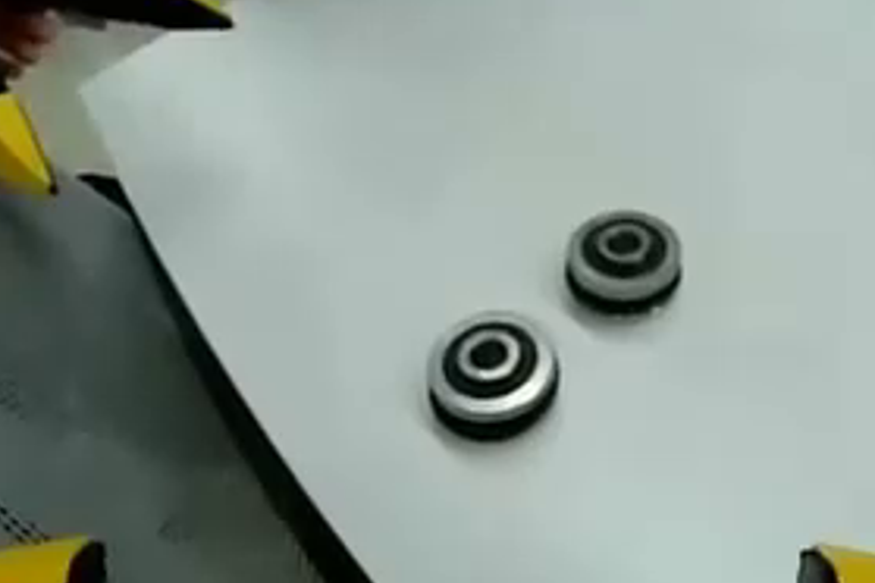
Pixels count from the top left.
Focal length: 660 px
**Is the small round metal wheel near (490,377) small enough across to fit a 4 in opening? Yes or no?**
Yes.

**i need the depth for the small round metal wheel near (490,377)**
20.2 cm.

